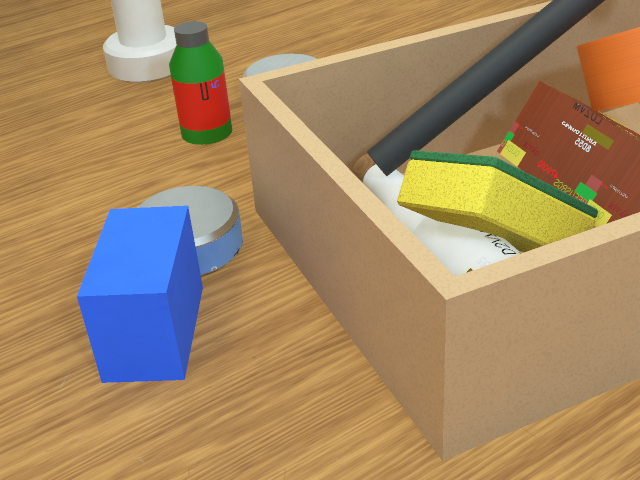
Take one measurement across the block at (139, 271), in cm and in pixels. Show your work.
Physical span ≈ 11.9 cm
Opposite edges: (137, 208), (143, 380)
Apparent span = √((143 - 137)² + (380 - 208)²) = 172 px
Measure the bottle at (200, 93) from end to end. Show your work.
Physical span ≈ 11.1 cm
Opposite edges: (189, 22), (209, 143)
Apparent span = √((209 - 189)² + (143 - 22)²) = 123 px
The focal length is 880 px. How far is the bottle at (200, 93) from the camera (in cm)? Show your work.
Distance = focal length × physical span / apparent span = 880 × 11.1 / 123 = 79.4 cm
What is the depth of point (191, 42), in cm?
78.6
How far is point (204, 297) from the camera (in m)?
0.646
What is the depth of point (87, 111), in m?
0.909
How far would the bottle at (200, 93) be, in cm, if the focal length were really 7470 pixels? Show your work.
Distance = focal length × physical span / apparent span = 7470 × 11.1 / 123 = 674.1 cm
